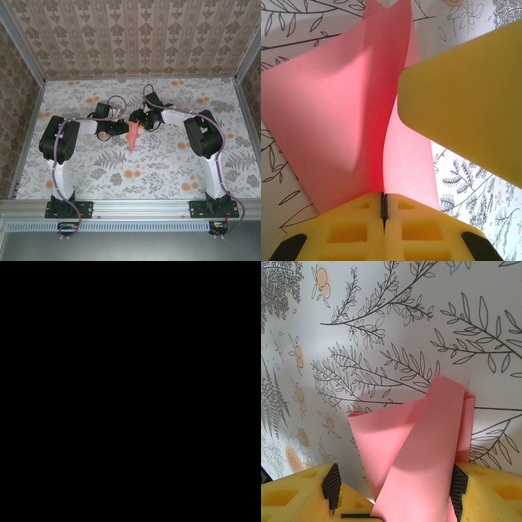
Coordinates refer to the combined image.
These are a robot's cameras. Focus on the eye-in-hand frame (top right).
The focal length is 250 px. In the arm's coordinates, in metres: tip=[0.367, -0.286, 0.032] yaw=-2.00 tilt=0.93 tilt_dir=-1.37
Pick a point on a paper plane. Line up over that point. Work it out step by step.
Paper plane: pixel (332, 102)
Going straight down, the gripper lands at: (358, 198)
Error right in the picture ≈ -0.021 m
Error up in the picture ≈ 0.038 m
Picture right, in the arm's axes = (cos(yaw), sin(yaw)) = (cos(-2.00), sin(-2.00)) = (-0.416, -0.909)
Picture up, in the arm's axes = (-sin(yaw), cos(yaw)) = (0.909, -0.416)
Move = error right × picture right + error up × picture up = -0.021 × (-0.416, -0.909) + 0.038 × (0.909, -0.416) = (0.043, 0.003) m
Target = tip + move = (0.367, -0.286) + (0.043, 0.003) = (0.410, -0.283) m
Length of the move = √(0.043² + 0.003²) = 0.043 m
Lined up to begin with (within 0.02 m)? 0.043 ≥ 0.02, so no
